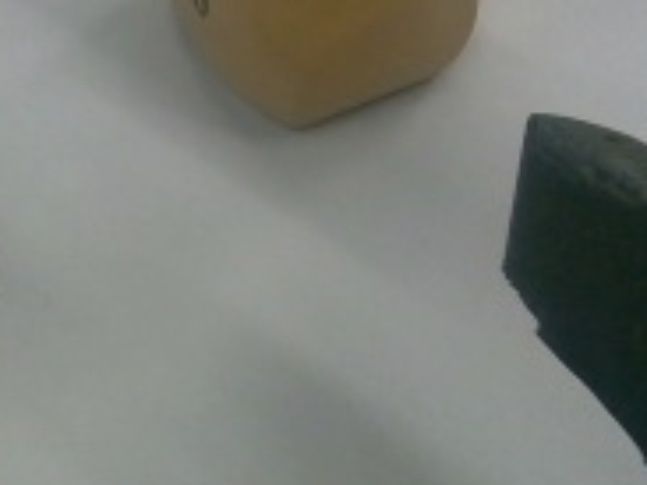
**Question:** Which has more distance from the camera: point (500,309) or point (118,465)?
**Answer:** point (500,309)

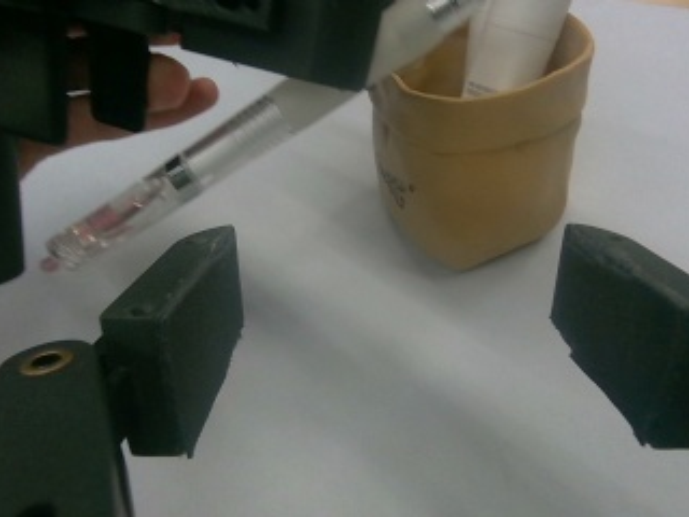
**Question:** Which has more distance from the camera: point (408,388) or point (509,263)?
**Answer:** point (509,263)

